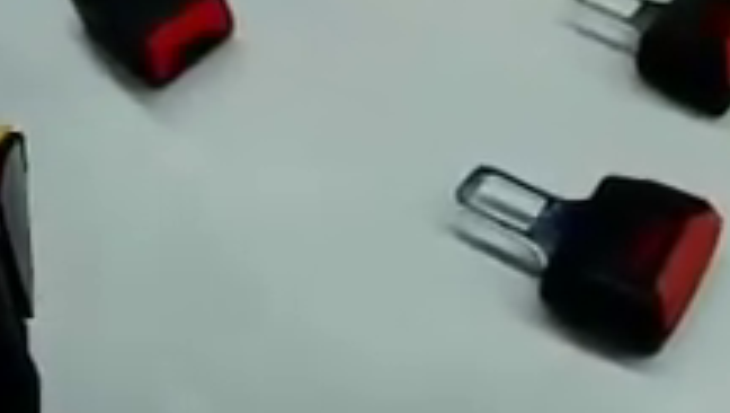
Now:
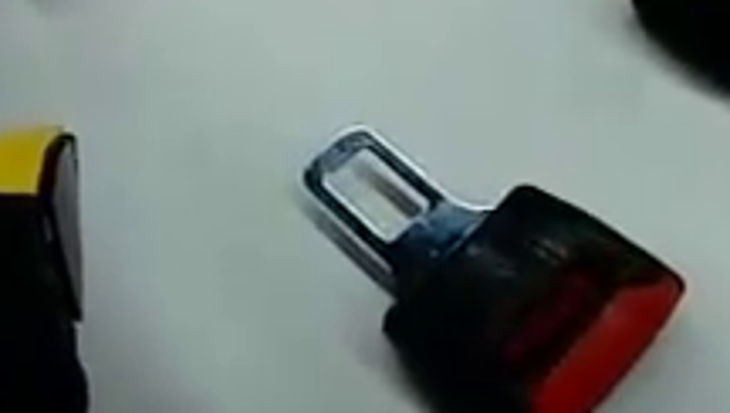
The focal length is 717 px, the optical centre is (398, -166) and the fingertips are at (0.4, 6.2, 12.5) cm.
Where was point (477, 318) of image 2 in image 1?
[607, 255]
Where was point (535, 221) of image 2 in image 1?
[624, 196]
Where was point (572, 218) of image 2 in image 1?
[649, 188]
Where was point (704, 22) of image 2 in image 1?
[691, 74]
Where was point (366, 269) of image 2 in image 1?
[512, 255]
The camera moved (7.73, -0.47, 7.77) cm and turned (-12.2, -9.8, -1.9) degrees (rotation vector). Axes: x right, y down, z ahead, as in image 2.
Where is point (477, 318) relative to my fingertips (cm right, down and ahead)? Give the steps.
Match in image 1: (607, 255)
Lens distortion: too large to triangulate
Depth ≈ 11.5 cm
Right of the camera ≈ 1.5 cm
Down from the camera ≈ 9.4 cm
Offset = (right, down, depth) − fingertips = (1.5, 9.4, 11.5) − (0.4, 6.2, 12.5) = (1.1, 3.2, -1.0) cm
Is that point where the fingertips would close? no
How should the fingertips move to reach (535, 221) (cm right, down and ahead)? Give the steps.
Match in image 1: (624, 196)
Lens distortion: too large to triangulate
Depth ≈ 13.1 cm
Right of the camera ≈ 2.8 cm
Down from the camera ≈ 8.0 cm
Offset = (right, down, depth) − fingertips = (2.8, 8.0, 13.1) − (0.4, 6.2, 12.5) = (2.4, 1.8, 0.6) cm
Is that point where the fingertips would close? no
